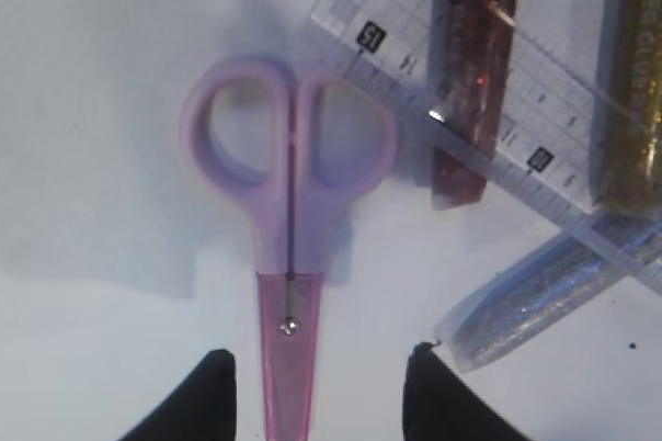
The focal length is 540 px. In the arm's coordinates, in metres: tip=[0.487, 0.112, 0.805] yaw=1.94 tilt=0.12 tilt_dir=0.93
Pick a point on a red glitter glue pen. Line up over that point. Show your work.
Red glitter glue pen: at (470, 99)
Spot straight below the gripper: (312, 300)
Gap right in the image ≈ 0.034 m
Gap up in the image ≈ 0.058 m
Image right, in the arm's axes = (cos(yaw), sin(yaw)) = (cos(1.94), sin(1.94)) = (-0.361, 0.933)
Image up, in the arm's axes = (-sin(yaw), cos(yaw)) = (-0.933, -0.361)
Move = gap right × image right + gap up × image up = 0.034 × (-0.361, 0.933) + 0.058 × (-0.933, -0.361) = (-0.066, 0.011) m
Target = tip + move = (0.487, 0.112) + (-0.066, 0.011) = (0.421, 0.123) m
Length of the move = √((-0.066)² + 0.011²) = 0.067 m
Lined up before moving (within 0.02 m)? 0.067 ≥ 0.02, so no
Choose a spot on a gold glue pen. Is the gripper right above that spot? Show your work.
Gold glue pen: at (635, 99)
Spot straight below the gripper: (312, 300)
Gap right in the image ≈ 0.075 m
Gap up in the image ≈ 0.056 m
Image right, in the arm's axes = (cos(yaw), sin(yaw)) = (cos(1.94), sin(1.94)) = (-0.361, 0.933)
Image up, in the arm's axes = (-sin(yaw), cos(yaw)) = (-0.933, -0.361)
Move = gap right × image right + gap up × image up = 0.075 × (-0.361, 0.933) + 0.056 × (-0.933, -0.361) = (-0.079, 0.050) m
Target = tip + move = (0.487, 0.112) + (-0.079, 0.050) = (0.408, 0.162) m
Length of the move = √((-0.079)² + 0.050²) = 0.093 m
Lined up (within 0.02 m)? 0.093 ≥ 0.02, so no
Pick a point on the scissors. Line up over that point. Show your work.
Scissors: at (289, 241)
Spot straight below the gripper: (312, 300)
Gap right in the image ≈ -0.007 m
Gap up in the image ≈ 0.019 m
Image right, in the arm's axes = (cos(yaw), sin(yaw)) = (cos(1.94), sin(1.94)) = (-0.361, 0.933)
Image up, in the arm's axes = (-sin(yaw), cos(yaw)) = (-0.933, -0.361)
Move = gap right × image right + gap up × image up = -0.007 × (-0.361, 0.933) + 0.019 × (-0.933, -0.361) = (-0.015, -0.013) m
Target = tip + move = (0.487, 0.112) + (-0.015, -0.013) = (0.472, 0.099) m
Length of the move = √((-0.015)² + (-0.013)²) = 0.01985 m
Lined up before moving (within 0.02 m)? 0.01985 < 0.02, so yes
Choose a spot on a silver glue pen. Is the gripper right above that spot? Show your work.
Silver glue pen: at (552, 302)
Spot straight below the gripper: (312, 300)
Gap right in the image ≈ 0.066 m
Gap up in the image ≈ 0.000 m
Image right, in the arm's axes = (cos(yaw), sin(yaw)) = (cos(1.94), sin(1.94)) = (-0.361, 0.933)
Image up, in the arm's axes = (-sin(yaw), cos(yaw)) = (-0.933, -0.361)
Move = gap right × image right + gap up × image up = 0.066 × (-0.361, 0.933) + 0.000 × (-0.933, -0.361) = (-0.024, 0.062) m
Target = tip + move = (0.487, 0.112) + (-0.024, 0.062) = (0.463, 0.174) m
Length of the move = √((-0.024)² + 0.062²) = 0.066 m
Lined up (within 0.02 m)? 0.066 ≥ 0.02, so no
